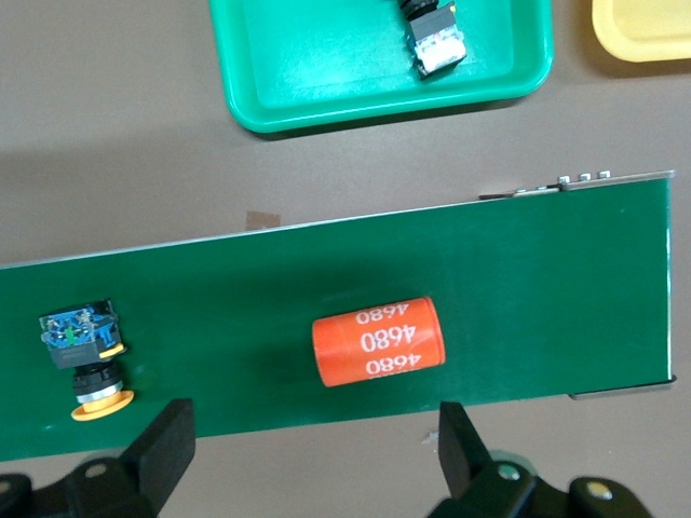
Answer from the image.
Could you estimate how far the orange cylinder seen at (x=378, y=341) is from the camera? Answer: 245mm
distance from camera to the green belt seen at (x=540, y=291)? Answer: 295mm
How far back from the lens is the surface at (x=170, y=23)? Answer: 335mm
